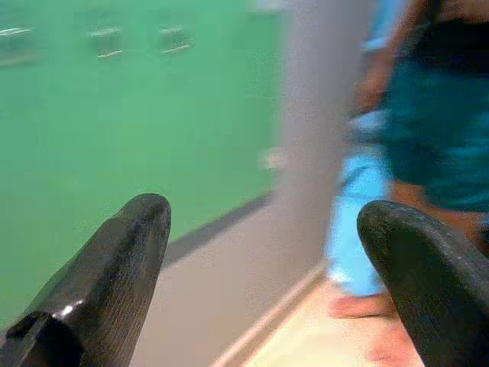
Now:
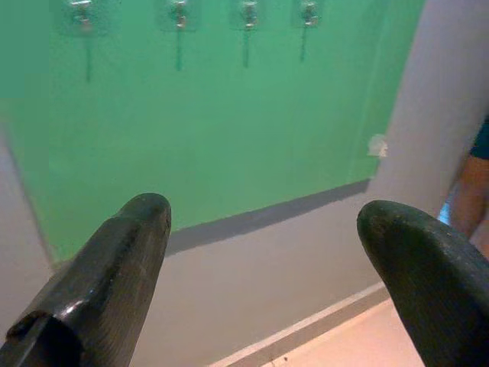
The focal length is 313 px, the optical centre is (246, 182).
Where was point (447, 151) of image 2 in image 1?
[331, 153]
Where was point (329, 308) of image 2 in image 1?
[260, 328]
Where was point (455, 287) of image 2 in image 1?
on the gripper
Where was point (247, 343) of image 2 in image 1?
out of view
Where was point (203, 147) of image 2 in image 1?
[66, 203]
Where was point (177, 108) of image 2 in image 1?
[18, 167]
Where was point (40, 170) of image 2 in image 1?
out of view
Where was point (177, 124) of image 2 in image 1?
[23, 184]
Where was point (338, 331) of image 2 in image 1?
[273, 348]
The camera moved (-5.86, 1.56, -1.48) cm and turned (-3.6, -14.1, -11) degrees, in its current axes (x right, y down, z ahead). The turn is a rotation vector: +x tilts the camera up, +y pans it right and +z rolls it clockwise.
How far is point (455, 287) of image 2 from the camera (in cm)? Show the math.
Match in image 1: it moves with the camera, so can't triangulate
Depth by eye ≈ 6.2 cm
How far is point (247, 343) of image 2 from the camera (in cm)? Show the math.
Match in image 1: out of view, so can't triangulate
Depth by eye ≈ 79.4 cm
